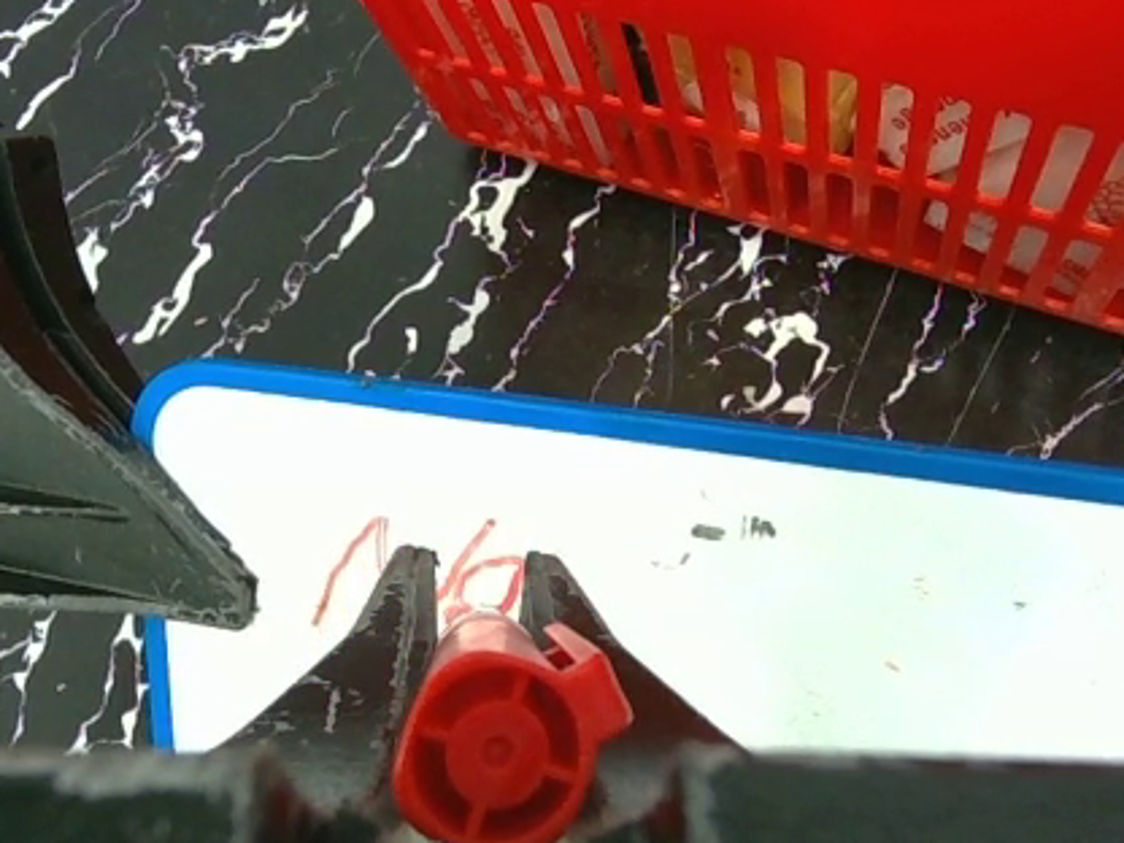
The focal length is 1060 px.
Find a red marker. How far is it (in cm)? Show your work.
Position in the image: (512, 720)
Edge pixels: (419, 699), (593, 772)
Span in the image = sqrt((593 - 419)^2 + (772 - 699)^2) = 189 px
Real span ≈ 1.4 cm
Depth = focal length * real span / span in the image = 1060 * 1.4 / 189 = 7.9 cm
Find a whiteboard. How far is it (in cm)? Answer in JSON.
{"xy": [844, 595], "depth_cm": 20.3}
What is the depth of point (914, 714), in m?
0.206
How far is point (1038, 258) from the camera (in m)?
0.319
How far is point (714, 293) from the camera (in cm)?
38.8
